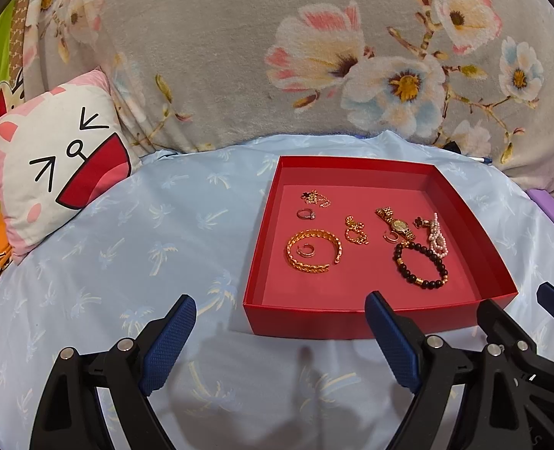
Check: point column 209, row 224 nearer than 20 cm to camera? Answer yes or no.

No

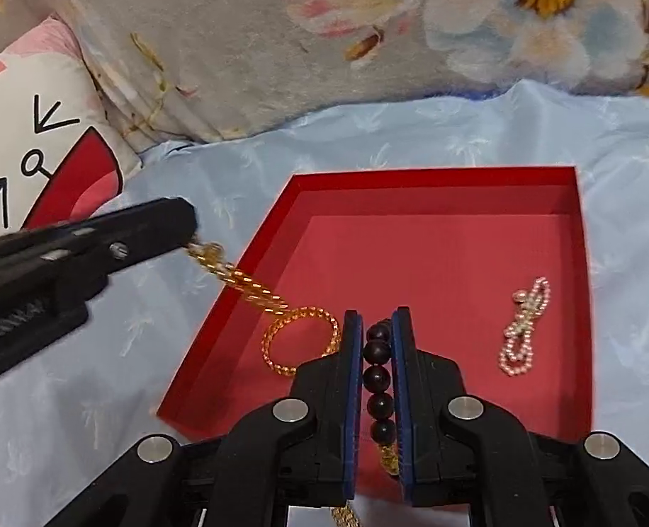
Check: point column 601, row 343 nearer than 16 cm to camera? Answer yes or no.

No

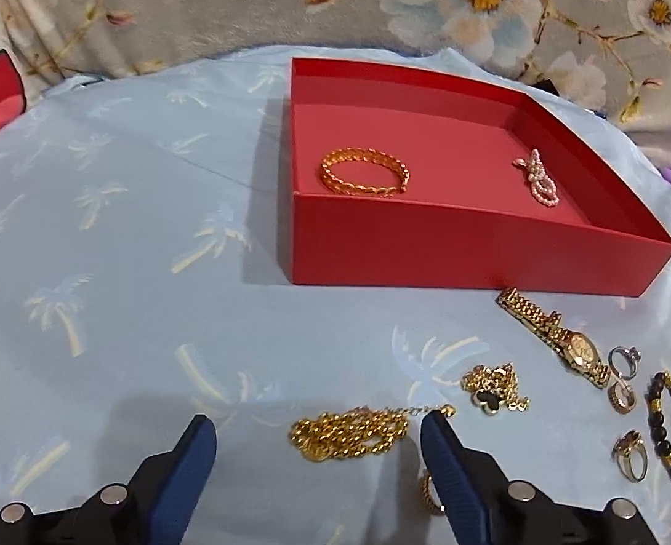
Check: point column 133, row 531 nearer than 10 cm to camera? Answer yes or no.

Yes

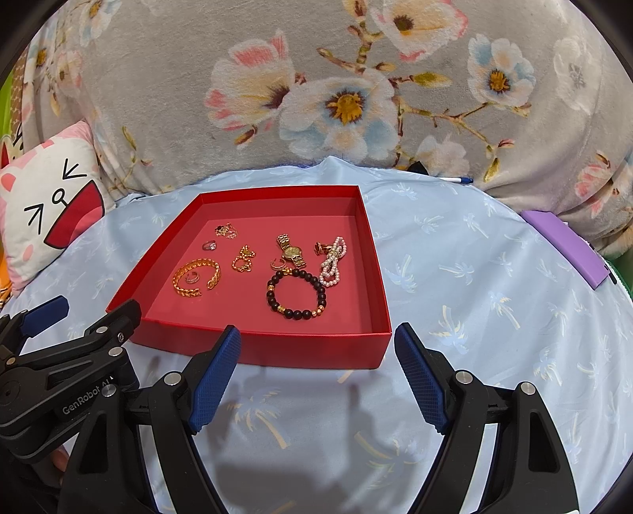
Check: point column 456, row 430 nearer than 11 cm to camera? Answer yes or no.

Yes

